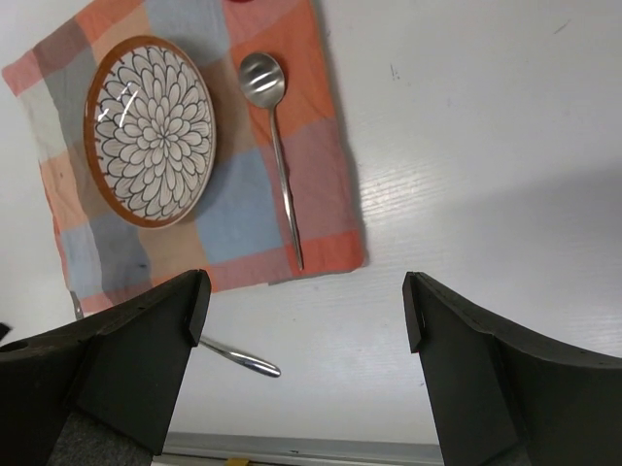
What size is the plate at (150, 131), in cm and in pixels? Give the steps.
Physical size ≈ 20.4 cm
Edge pixels: (149, 36), (149, 227)
Size in pixels = 227 − 36 = 191 px
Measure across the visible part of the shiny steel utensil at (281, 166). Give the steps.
Physical size ≈ 20.3 cm
Edge pixels: (256, 52), (303, 263)
Size in pixels = √((303 − 256)² + (263 − 52)²) = 216 px
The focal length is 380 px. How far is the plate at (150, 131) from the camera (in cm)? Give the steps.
Distance = focal length × physical size / size in pixels = 380 × 20.4 / 191 = 40.6 cm
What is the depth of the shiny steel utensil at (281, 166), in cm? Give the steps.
Distance = focal length × physical size / size in pixels = 380 × 20.3 / 216 = 35.7 cm
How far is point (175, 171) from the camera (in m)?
0.44
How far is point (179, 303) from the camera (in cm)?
12.6
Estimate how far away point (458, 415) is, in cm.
9.7
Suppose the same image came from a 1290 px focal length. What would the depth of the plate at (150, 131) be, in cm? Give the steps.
Distance = focal length × physical size / size in pixels = 1290 × 20.4 / 191 = 137.8 cm
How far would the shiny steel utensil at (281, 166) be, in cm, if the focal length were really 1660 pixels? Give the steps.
Distance = focal length × physical size / size in pixels = 1660 × 20.3 / 216 = 156.0 cm
